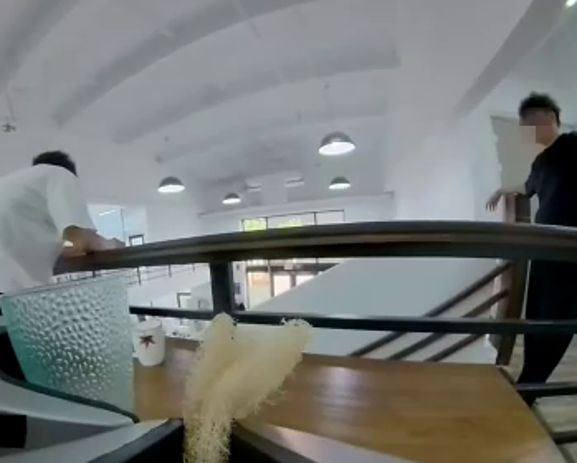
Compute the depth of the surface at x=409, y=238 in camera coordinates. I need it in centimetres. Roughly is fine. 55
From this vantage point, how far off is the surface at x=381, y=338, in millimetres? 1745
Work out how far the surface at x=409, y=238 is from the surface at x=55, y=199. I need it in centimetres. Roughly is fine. 105
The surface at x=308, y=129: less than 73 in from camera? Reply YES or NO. NO
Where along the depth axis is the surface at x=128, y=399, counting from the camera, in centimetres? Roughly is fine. 10
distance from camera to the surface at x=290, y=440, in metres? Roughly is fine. 0.07
